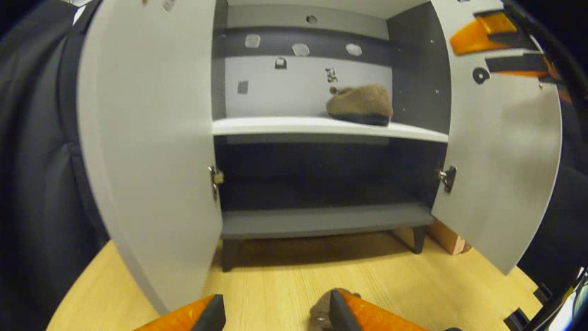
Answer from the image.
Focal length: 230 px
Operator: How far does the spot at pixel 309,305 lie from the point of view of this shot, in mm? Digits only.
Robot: 350
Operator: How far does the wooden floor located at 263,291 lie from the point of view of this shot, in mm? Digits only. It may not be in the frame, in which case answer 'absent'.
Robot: 381
